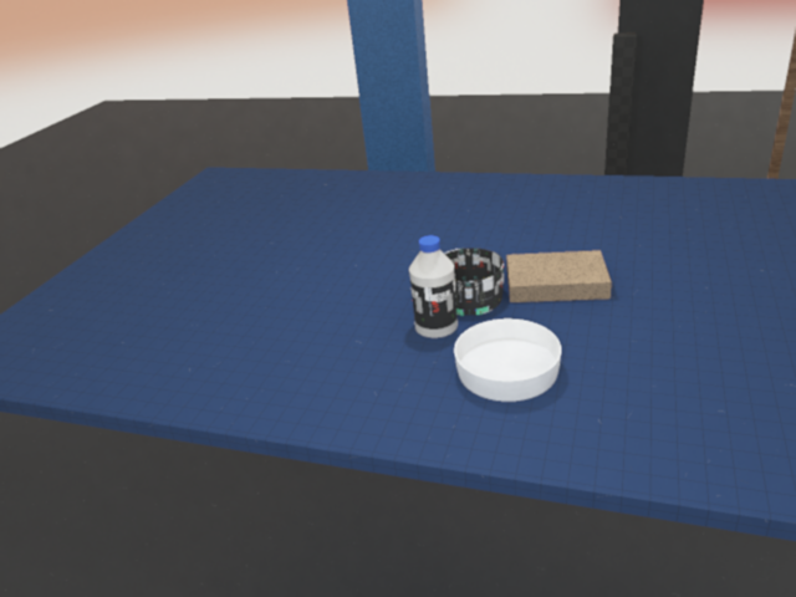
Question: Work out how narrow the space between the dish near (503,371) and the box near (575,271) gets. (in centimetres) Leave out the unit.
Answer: 10.5

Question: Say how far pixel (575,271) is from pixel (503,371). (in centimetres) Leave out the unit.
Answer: 26.2

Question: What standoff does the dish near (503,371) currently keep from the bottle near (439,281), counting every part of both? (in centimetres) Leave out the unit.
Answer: 5.2

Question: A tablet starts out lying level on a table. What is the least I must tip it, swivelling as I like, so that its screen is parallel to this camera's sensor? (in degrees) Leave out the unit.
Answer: 59

